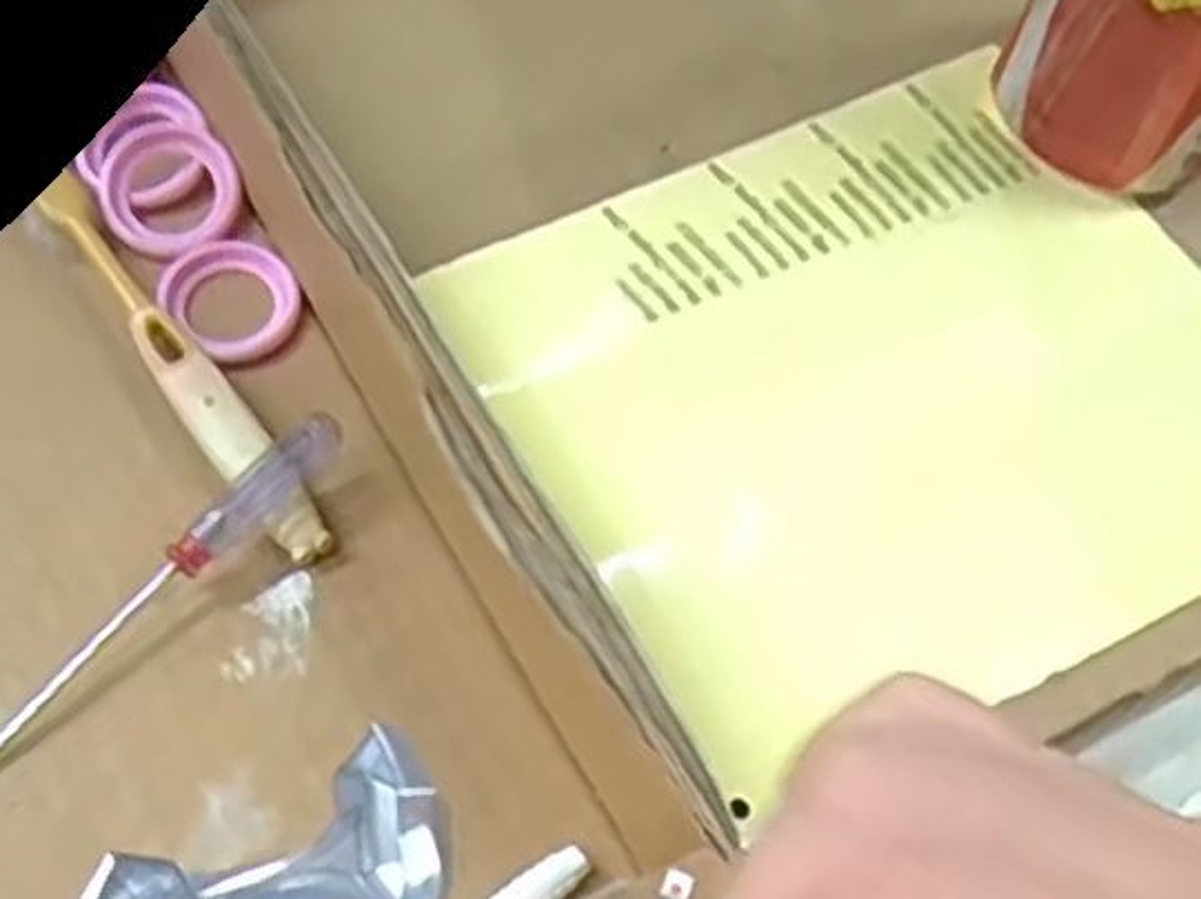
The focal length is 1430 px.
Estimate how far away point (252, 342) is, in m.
0.373
